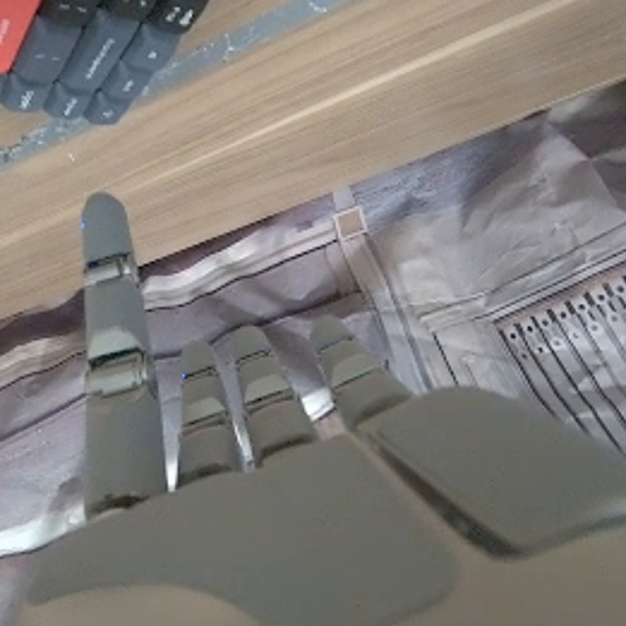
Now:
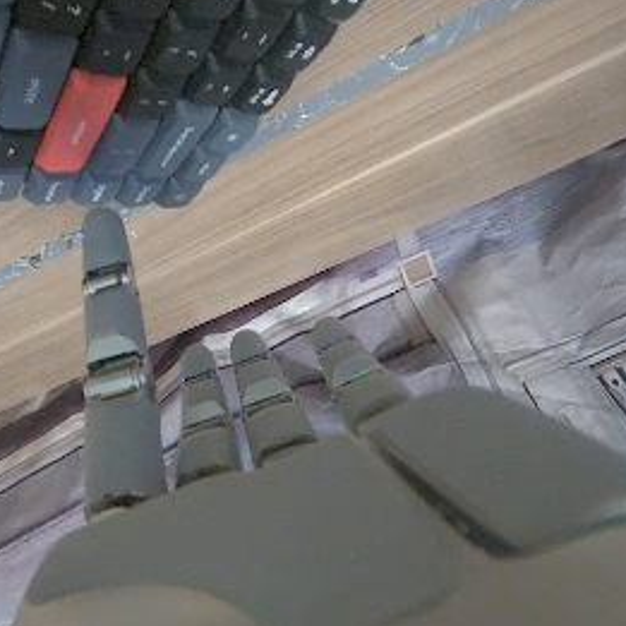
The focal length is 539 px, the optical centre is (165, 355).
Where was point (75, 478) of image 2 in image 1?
[17, 405]
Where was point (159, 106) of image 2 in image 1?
[79, 13]
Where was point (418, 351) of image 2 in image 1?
[344, 300]
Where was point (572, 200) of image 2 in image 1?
[491, 166]
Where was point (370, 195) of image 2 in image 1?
[302, 141]
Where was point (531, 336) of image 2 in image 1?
[445, 291]
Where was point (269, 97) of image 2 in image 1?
[185, 17]
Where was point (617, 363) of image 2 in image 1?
[516, 319]
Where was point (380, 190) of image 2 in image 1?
[311, 137]
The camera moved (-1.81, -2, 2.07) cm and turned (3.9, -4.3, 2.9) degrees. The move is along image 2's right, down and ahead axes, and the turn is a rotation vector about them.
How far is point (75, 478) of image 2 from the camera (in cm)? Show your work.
In image 1: (17, 405)
Lens distortion: small, but non-square pixels can throw off triangulation
Depth by eye ≈ 53.6 cm
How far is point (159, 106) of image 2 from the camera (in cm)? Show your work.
In image 1: (79, 13)
Lens distortion: small, but non-square pixels can throw off triangulation
Depth by eye ≈ 16.8 cm
